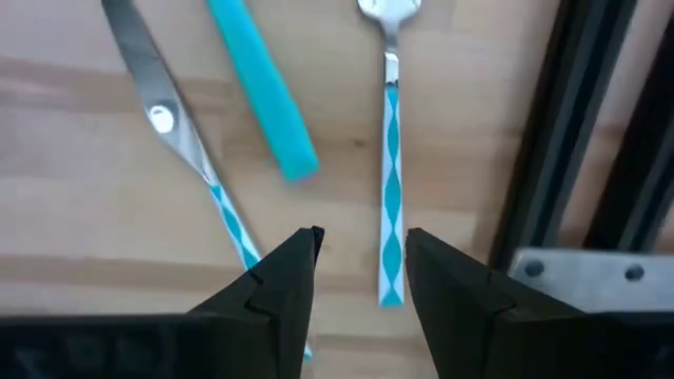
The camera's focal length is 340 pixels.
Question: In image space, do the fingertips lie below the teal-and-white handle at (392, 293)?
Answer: No.

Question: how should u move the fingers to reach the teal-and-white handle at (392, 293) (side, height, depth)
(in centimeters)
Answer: Right 2.4 cm, down 7.7 cm, forward 7.9 cm.

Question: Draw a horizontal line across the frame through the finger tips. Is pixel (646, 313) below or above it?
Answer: Below.

